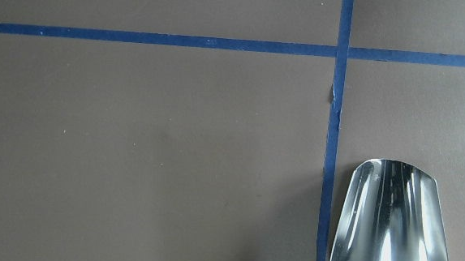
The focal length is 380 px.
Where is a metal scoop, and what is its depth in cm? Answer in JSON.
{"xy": [389, 257], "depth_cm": 32.5}
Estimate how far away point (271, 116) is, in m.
0.348
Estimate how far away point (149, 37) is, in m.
0.355
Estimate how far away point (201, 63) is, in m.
0.352
